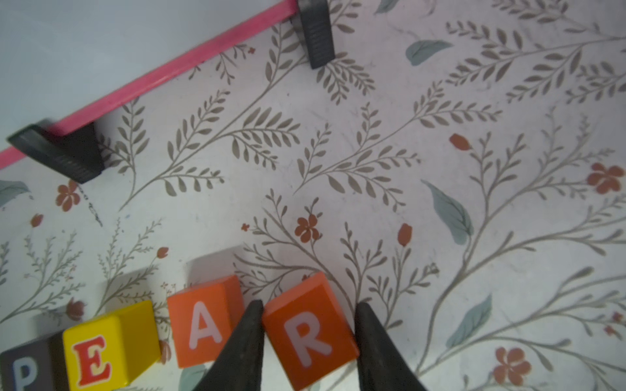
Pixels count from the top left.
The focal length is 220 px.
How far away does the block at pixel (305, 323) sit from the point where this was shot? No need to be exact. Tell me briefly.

Close to 3 inches.

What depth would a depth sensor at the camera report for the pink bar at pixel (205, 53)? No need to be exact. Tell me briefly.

Maybe 4 inches.

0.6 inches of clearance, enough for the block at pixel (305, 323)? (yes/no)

No

